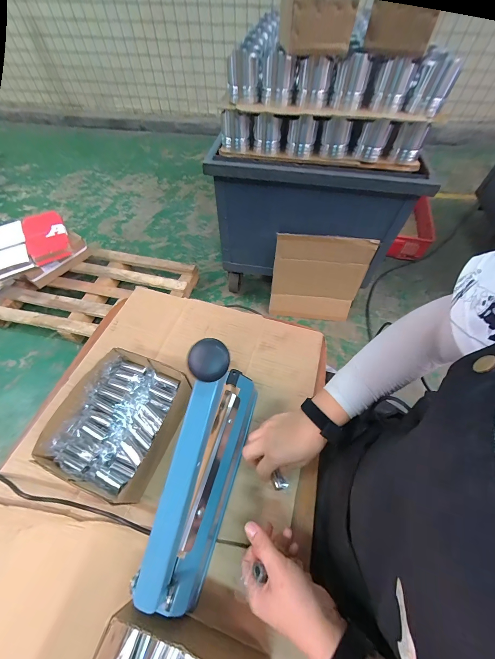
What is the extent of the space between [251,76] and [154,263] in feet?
2.869

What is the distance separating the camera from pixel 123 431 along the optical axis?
1.353 feet

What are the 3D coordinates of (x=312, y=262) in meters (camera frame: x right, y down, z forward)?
(0.273, -0.280, 1.074)

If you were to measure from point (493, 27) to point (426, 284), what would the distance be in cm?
145.3

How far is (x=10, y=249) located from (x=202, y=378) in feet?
4.773

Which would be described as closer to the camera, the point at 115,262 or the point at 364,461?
the point at 364,461

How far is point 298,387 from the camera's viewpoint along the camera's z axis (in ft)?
1.657

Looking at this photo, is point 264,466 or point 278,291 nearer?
point 264,466

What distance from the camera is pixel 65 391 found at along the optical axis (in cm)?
49.3

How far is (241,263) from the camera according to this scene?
1186 millimetres

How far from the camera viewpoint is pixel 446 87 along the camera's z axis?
62.8 cm

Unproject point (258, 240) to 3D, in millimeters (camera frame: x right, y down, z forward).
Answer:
(45, -381, 1096)

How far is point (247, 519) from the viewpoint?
0.388 meters

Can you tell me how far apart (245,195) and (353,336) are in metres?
0.797

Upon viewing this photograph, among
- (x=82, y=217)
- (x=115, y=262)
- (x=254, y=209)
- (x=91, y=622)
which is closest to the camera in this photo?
(x=91, y=622)

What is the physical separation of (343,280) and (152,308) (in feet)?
2.791

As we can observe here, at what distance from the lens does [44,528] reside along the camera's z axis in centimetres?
37.6

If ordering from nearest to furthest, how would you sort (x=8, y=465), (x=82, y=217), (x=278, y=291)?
(x=8, y=465)
(x=278, y=291)
(x=82, y=217)

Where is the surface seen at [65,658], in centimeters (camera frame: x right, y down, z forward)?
(-22.3, 40.4, 31.6)

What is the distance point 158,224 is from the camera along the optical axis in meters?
1.716

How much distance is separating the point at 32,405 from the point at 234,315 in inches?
38.98

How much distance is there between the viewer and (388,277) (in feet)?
4.732

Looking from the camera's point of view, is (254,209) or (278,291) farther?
(278,291)
